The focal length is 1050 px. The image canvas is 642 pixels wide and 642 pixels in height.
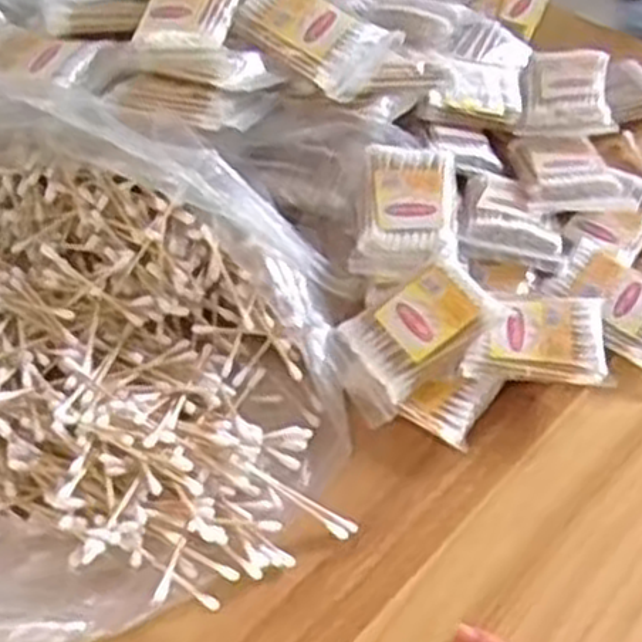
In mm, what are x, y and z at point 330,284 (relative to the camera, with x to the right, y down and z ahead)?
(5, -21, 601)

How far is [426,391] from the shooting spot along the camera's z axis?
56.3cm

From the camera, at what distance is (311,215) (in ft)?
2.133

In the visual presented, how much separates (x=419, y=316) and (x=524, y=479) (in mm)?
102

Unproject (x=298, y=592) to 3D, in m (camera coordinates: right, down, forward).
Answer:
(-0.011, 0.131, 0.509)

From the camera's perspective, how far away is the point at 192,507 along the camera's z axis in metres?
0.508

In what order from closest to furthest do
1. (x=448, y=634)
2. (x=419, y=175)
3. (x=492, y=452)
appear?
(x=448, y=634) → (x=492, y=452) → (x=419, y=175)

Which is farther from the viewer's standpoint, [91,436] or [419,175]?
[419,175]

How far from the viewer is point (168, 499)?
512mm

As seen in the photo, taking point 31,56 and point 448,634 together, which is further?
point 31,56

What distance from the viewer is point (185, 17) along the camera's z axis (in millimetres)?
601

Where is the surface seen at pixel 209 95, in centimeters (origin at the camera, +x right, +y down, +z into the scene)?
(-6.3, -12.7, 59.8)

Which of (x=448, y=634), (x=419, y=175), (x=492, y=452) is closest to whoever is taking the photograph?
(x=448, y=634)

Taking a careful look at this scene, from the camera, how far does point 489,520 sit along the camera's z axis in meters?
0.536

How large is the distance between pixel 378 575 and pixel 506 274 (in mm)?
200

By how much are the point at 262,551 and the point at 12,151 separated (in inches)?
11.13

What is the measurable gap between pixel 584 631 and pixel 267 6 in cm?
38.7

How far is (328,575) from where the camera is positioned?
1.689 ft

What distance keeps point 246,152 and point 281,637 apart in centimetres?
28.1

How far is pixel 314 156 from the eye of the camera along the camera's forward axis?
625mm

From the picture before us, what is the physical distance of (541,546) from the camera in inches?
20.57

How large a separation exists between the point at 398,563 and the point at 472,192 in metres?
0.262

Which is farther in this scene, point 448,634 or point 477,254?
point 477,254
